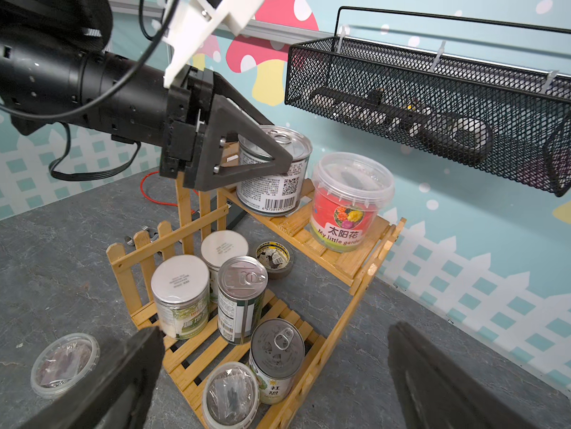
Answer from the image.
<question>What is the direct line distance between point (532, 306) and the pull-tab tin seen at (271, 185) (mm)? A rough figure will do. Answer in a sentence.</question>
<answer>The distance of point (532, 306) from the pull-tab tin seen at (271, 185) is about 583 millimetres.</answer>
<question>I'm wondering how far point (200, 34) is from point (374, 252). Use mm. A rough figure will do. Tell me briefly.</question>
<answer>The distance separating point (374, 252) and point (200, 34) is roughly 224 millimetres.</answer>
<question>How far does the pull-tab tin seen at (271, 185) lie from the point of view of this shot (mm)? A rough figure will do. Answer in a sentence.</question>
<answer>The z-distance from the camera to the pull-tab tin seen at (271, 185) is 233 millimetres.</answer>
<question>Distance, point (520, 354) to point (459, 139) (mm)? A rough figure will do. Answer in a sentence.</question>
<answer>The real-world distance between point (520, 354) and point (459, 139) is approximately 500 millimetres.</answer>
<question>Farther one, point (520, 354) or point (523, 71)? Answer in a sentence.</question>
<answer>Between point (520, 354) and point (523, 71), the object deeper in the scene is point (520, 354).</answer>
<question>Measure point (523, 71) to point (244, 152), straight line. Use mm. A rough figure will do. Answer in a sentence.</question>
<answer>The real-world distance between point (523, 71) and point (244, 152) is approximately 411 millimetres.</answer>
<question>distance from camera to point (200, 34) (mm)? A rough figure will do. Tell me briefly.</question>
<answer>Measured from the camera, point (200, 34) is 146 millimetres away.</answer>
